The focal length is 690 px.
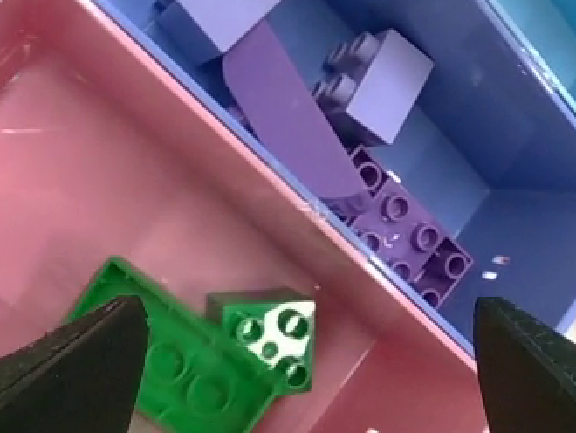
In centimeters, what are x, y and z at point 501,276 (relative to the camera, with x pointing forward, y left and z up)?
(22.8, -7.3, -2.1)

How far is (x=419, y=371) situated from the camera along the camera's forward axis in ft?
0.73

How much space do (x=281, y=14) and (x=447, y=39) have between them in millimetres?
58

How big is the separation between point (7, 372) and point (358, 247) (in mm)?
93

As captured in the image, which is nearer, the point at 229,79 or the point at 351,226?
the point at 229,79

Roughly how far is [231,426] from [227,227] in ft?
0.21

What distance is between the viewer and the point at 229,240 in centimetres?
23.0

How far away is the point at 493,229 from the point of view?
25.0 centimetres

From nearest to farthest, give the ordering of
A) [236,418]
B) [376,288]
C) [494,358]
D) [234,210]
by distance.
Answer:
1. [494,358]
2. [376,288]
3. [236,418]
4. [234,210]

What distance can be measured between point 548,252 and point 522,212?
28 mm

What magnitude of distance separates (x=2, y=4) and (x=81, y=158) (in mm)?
75

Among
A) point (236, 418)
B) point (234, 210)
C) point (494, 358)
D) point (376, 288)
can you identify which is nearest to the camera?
point (494, 358)

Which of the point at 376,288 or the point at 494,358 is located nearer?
the point at 494,358

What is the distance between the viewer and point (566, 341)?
10.9 centimetres

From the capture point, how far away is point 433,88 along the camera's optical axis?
0.23m

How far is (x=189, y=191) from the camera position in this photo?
0.22 meters

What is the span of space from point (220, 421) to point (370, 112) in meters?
0.10

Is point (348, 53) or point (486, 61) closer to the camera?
point (486, 61)

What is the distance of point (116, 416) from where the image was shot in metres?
0.13

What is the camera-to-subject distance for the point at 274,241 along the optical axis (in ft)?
0.76

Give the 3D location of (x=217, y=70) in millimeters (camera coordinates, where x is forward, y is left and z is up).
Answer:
(213, 21, 45)

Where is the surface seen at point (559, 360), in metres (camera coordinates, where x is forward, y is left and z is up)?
(0.099, -0.041, -0.022)

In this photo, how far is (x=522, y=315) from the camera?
12.5 centimetres
